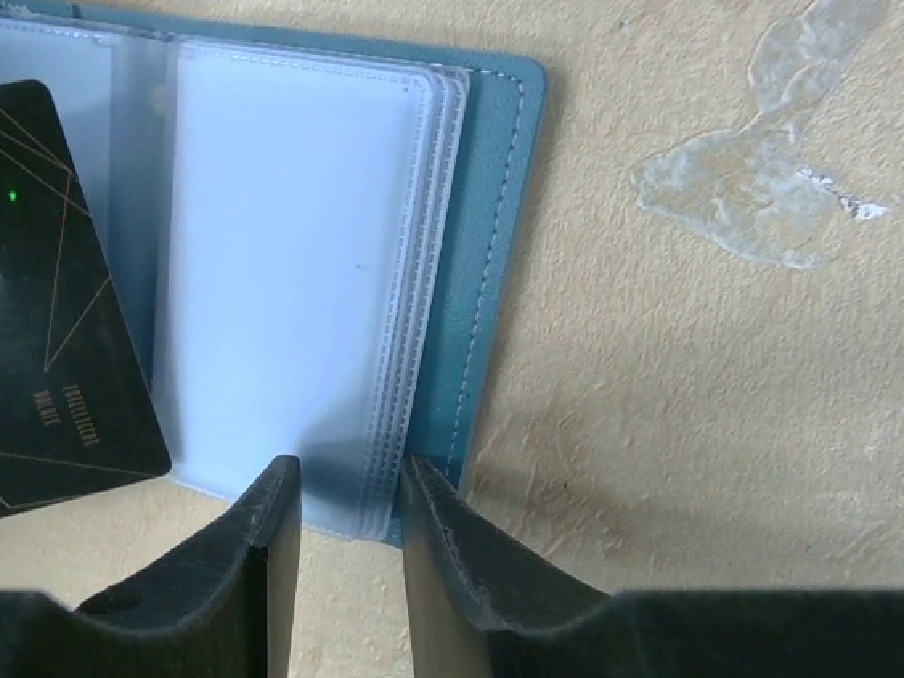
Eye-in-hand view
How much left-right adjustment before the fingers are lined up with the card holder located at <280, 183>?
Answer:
Left by 14 mm
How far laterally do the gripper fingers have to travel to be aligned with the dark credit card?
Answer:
Left by 71 mm
